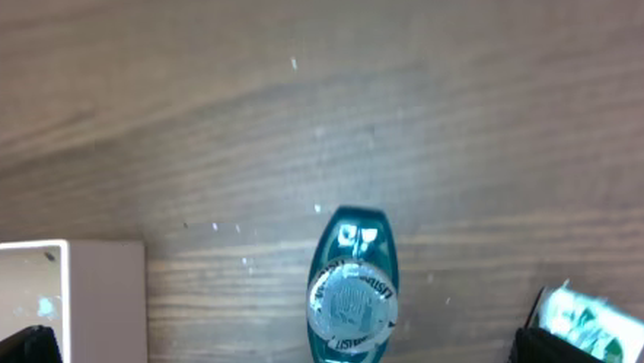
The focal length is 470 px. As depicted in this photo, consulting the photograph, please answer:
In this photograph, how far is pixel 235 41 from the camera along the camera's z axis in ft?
1.184

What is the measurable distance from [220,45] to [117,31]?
9.0 cm

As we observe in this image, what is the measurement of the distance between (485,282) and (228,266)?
0.177 m

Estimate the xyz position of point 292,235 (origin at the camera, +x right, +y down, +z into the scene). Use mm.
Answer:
(-22, 38, 338)

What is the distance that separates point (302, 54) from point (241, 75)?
49 mm

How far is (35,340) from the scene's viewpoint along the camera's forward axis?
8.4 cm

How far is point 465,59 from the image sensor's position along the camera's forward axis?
0.346 m

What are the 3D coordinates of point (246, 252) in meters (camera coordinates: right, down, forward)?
(-0.055, 0.051, 0.338)

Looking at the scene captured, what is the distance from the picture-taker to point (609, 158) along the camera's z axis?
0.330 meters

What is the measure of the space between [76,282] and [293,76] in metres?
0.205

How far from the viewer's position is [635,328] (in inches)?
11.41

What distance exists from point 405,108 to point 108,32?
24.5cm

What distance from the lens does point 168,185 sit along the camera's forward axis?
34.9 cm

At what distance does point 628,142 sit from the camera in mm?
331

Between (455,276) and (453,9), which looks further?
(453,9)

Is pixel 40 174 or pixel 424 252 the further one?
pixel 40 174

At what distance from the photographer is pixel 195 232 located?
34.2 centimetres

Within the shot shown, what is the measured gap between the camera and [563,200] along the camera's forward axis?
0.329 m

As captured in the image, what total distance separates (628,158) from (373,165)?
0.166m

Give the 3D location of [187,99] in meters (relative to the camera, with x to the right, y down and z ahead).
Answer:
(-0.104, -0.063, 0.357)
